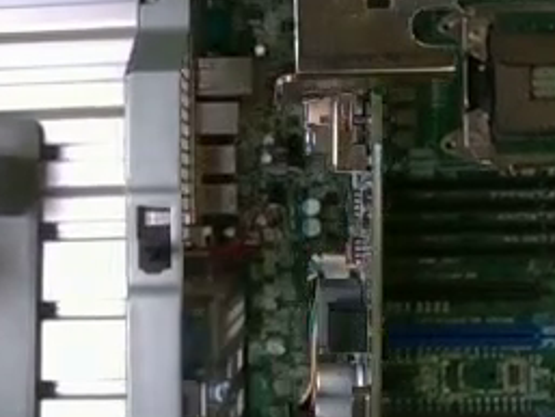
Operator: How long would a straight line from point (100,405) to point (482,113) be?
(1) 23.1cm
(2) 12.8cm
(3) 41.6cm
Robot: 1
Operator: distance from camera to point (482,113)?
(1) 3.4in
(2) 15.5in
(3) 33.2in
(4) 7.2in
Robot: 2
